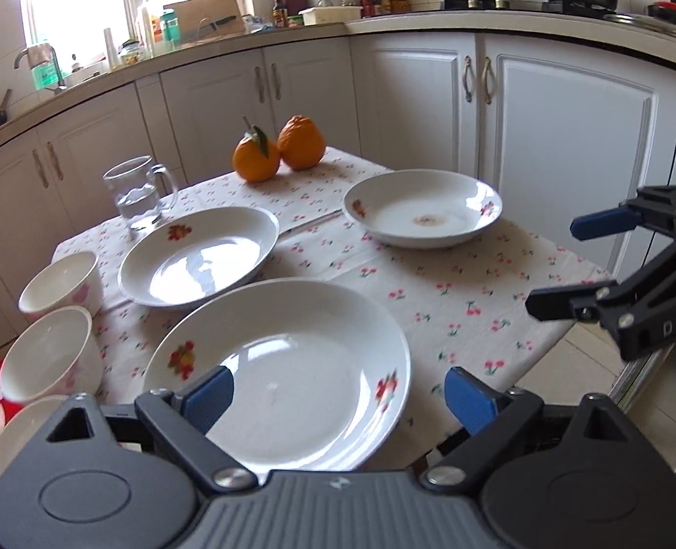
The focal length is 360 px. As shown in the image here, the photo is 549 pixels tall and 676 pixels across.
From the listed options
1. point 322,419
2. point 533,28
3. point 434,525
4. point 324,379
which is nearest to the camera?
point 434,525

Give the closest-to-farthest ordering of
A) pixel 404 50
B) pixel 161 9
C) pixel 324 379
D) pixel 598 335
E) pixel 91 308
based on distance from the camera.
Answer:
pixel 324 379 < pixel 91 308 < pixel 598 335 < pixel 404 50 < pixel 161 9

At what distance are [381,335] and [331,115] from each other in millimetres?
1298

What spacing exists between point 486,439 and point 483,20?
1.001 m

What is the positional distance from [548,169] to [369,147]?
80.4 cm

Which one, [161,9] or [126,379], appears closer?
[126,379]

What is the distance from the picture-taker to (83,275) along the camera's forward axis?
33.2 centimetres

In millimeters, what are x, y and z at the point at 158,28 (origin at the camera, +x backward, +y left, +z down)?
(-1142, 771, -1058)

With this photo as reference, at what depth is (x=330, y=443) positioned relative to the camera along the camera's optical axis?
199 mm

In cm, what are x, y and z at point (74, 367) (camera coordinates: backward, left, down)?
(-20.2, 18.9, 6.5)

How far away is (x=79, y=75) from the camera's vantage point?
3.513 feet

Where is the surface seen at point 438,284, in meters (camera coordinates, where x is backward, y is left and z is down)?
(-0.315, -0.090, 0.009)

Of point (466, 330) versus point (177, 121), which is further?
point (177, 121)

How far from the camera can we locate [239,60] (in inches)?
41.77

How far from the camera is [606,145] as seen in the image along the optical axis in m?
0.636

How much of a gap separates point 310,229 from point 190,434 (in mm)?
356

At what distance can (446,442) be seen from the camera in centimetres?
19.2

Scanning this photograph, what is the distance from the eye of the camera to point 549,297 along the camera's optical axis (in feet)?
0.535

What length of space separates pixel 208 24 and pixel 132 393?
1.591 metres

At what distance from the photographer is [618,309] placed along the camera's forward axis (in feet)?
0.400

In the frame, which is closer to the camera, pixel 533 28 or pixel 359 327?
pixel 359 327

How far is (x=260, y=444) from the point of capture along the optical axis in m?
0.202

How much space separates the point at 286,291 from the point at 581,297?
209mm
